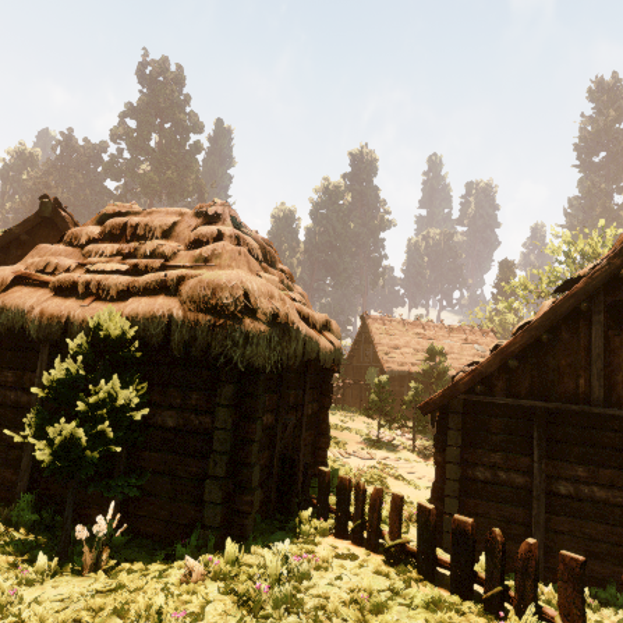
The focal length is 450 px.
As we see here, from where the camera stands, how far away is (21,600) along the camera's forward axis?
4.46 metres

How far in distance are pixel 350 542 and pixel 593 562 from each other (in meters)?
5.55

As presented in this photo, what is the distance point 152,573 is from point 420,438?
26.7 metres

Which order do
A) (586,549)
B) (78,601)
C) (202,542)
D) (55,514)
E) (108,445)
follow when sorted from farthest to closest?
(586,549)
(55,514)
(202,542)
(108,445)
(78,601)

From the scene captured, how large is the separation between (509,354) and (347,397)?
30.4 meters

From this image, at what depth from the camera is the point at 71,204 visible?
72.9m

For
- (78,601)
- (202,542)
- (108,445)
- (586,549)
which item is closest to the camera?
(78,601)

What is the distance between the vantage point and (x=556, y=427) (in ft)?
31.9

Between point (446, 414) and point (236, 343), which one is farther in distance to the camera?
point (446, 414)

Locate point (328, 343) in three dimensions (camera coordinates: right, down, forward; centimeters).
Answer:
(38, 77, 1067)

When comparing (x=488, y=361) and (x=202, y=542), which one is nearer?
(x=202, y=542)

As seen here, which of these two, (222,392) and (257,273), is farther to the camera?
(257,273)

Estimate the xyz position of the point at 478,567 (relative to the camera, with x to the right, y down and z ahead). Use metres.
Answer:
(2.61, 4.03, 7.11)

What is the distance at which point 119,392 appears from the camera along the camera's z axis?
6.57 metres

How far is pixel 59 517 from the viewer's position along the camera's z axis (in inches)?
307

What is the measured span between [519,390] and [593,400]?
1425mm

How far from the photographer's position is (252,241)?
9.47 metres

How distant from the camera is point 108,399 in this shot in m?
6.24

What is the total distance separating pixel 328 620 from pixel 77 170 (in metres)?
87.7

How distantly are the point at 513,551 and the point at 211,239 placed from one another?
9.16 metres

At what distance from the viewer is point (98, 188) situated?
248 ft

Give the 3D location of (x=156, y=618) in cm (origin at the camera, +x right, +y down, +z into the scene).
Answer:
(-146, 289, 419)

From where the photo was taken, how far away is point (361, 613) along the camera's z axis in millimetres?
4799
